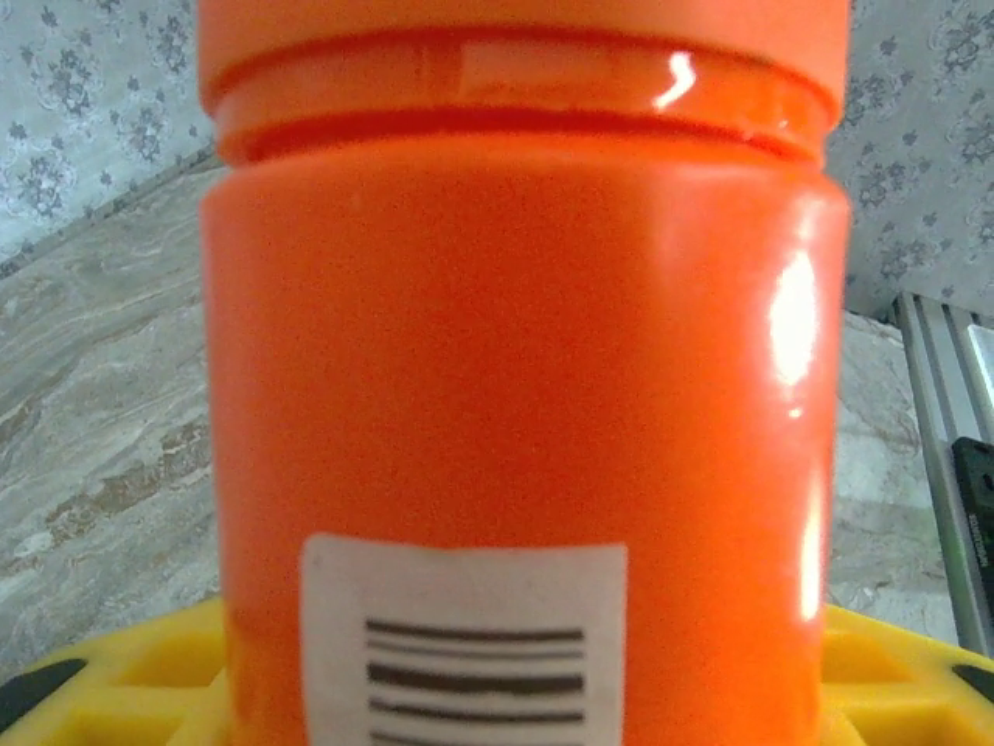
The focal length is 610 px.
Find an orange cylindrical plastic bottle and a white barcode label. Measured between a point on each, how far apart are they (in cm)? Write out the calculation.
Orange cylindrical plastic bottle: pixel (525, 240), depth ≈ 4.2 cm
White barcode label: pixel (432, 645), depth ≈ 4.6 cm
Difference in the image plane ≈ 3.1 cm
Depth difference = 4.6 − 4.2 = 0.4 cm
Straight-line distance = √(difference in the image plane² + depth difference²) = √(3.1² + 0.4²) = 3.1 cm
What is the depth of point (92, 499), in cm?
34.7
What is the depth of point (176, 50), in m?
0.568
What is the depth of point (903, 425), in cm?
49.6
